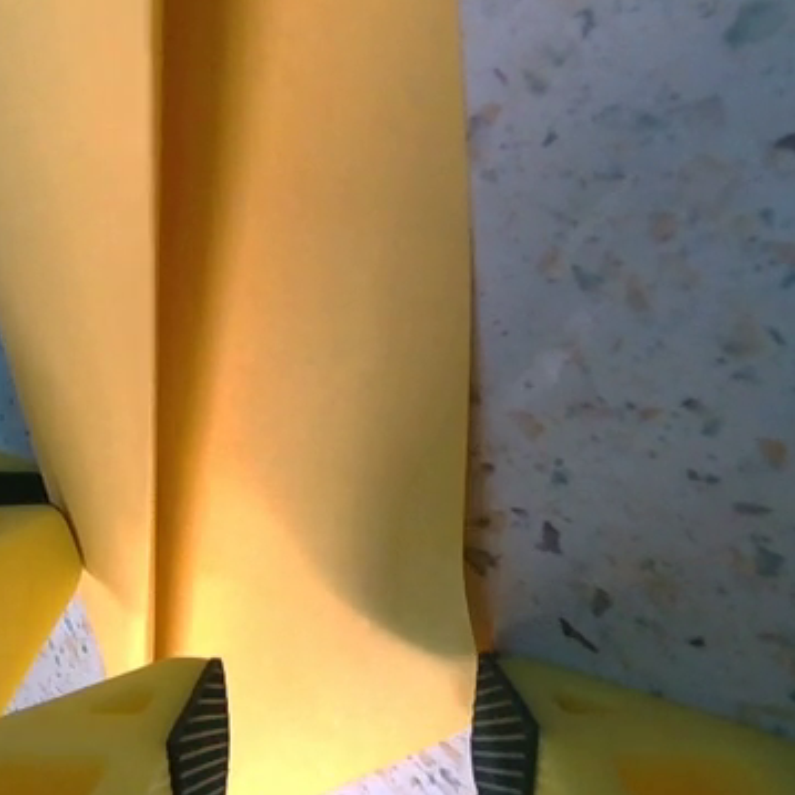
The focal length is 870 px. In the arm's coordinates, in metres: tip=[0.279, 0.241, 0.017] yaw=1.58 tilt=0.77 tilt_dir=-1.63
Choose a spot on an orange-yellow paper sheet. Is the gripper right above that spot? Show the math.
Orange-yellow paper sheet: pixel (224, 226)
Going straight down, the gripper lands at: (412, 652)
Gap right in the picture ≈ -0.027 m
Gap up in the picture ≈ 0.046 m
Picture right, in the arm's axes = (cos(yaw), sin(yaw)) = (cos(1.58), sin(1.58)) = (-0.009, 1.000)
Picture up, in the arm's axes = (-sin(yaw), cos(yaw)) = (-1.000, -0.009)
Move = gap right × picture right + gap up × picture up = -0.027 × (-0.009, 1.000) + 0.046 × (-1.000, -0.009) = (-0.046, -0.027) m
Target = tip + move = (0.279, 0.241) + (-0.046, -0.027) = (0.233, 0.214) m
Distance to move = √((-0.046)² + (-0.027)²) = 0.053 m
Lined up (within 0.02 m)? 0.053 ≥ 0.02, so no
